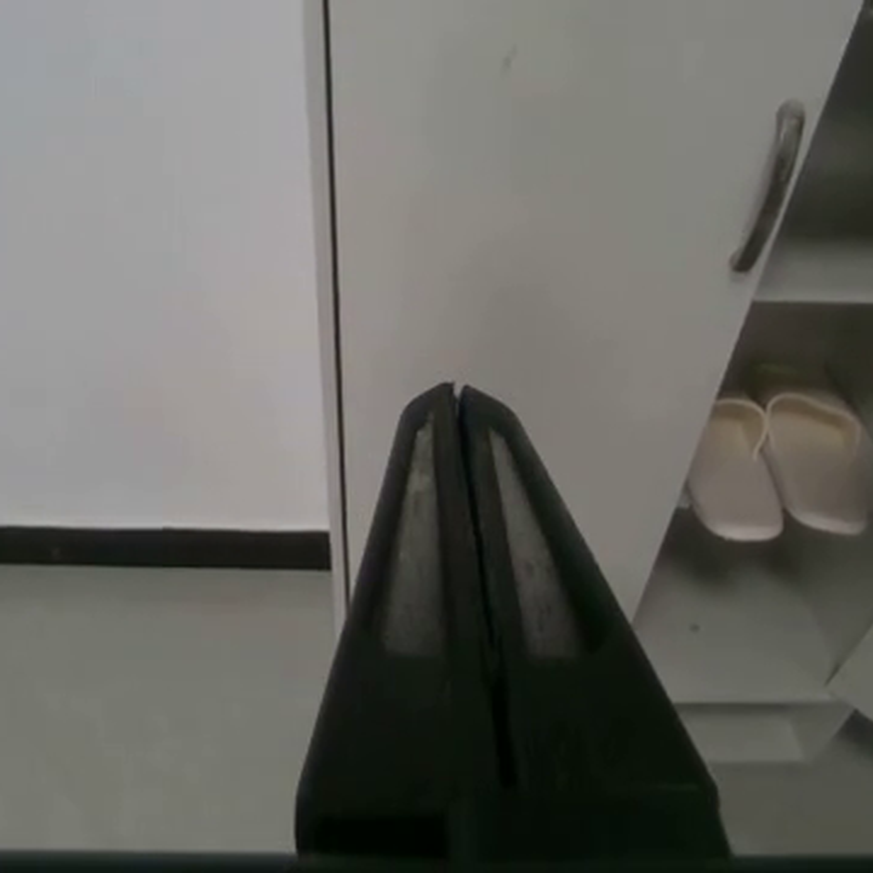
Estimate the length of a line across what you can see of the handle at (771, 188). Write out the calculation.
Actual size ≈ 8.7 cm
Edge pixels: (745, 272), (798, 103)
Apparent size = √((798 − 745)² + (272 − 103)²) = 177 px
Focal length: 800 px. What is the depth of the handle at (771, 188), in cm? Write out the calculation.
Depth = focal length × actual size ÷ apparent size = 800 × 8.7 ÷ 177 = 39.3 cm
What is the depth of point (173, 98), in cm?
64.0
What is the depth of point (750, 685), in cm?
77.0
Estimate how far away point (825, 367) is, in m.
0.803
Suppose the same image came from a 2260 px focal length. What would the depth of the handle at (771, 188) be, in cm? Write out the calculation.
Depth = focal length × actual size ÷ apparent size = 2260 × 8.7 ÷ 177 = 111.1 cm
